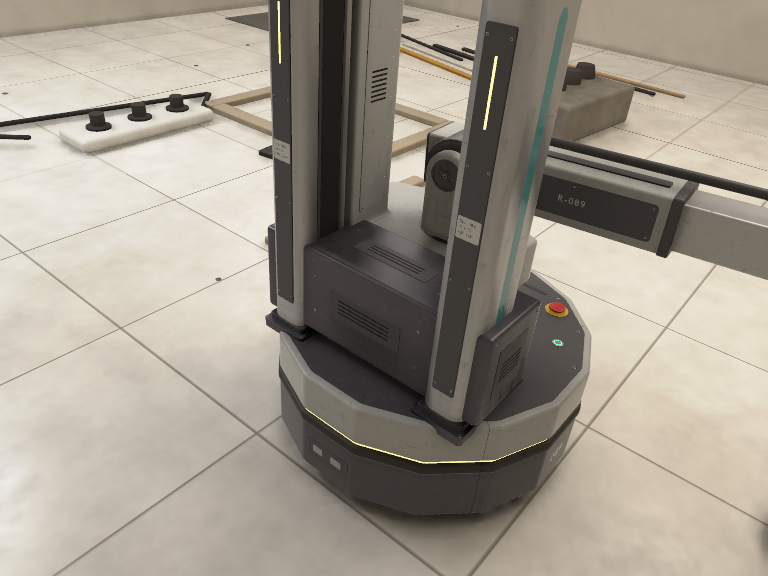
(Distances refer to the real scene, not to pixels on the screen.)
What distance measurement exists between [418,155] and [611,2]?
268.1cm

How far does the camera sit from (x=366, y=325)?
104.6cm

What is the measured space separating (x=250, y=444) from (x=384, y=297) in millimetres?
491

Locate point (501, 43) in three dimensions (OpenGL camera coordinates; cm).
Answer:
(12.7, 26.5, -68.6)

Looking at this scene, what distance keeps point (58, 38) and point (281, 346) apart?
11.436 feet

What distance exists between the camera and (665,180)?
0.95 metres

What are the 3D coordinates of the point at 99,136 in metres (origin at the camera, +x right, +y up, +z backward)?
(-1.081, 0.576, -2.407)

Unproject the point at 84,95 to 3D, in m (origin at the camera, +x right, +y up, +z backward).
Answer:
(-1.392, 0.895, -2.944)

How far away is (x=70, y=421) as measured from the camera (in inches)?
50.77

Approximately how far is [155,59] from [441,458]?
3.23 metres

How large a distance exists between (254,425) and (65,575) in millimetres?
422

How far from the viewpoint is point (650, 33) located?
14.096 ft

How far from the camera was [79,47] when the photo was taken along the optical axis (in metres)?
3.62

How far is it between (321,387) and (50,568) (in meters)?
0.52

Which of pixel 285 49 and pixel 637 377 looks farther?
pixel 637 377

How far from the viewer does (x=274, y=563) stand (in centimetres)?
106.2

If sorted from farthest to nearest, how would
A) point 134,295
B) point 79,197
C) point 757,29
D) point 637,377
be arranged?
point 757,29 > point 79,197 > point 134,295 > point 637,377

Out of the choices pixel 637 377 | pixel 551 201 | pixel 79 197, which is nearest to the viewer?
pixel 551 201

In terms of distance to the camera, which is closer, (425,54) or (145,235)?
(145,235)

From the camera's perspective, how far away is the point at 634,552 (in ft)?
3.70

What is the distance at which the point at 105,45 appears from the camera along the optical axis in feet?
12.12

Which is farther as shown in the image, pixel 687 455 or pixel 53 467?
pixel 687 455

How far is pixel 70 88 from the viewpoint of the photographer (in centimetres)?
301.3
